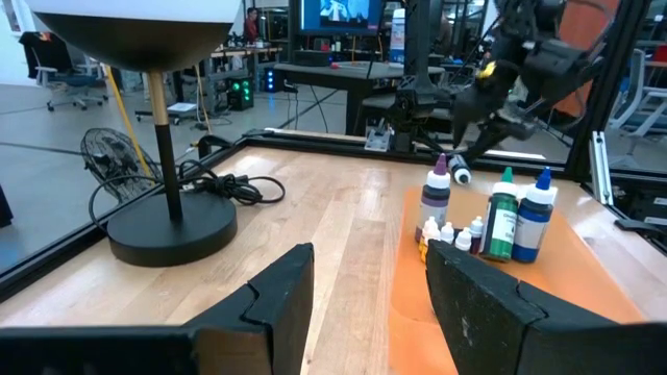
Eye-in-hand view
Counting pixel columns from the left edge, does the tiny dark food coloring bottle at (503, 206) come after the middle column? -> yes
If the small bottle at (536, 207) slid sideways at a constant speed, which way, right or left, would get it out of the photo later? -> left
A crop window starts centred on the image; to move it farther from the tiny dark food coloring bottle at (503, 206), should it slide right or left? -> left
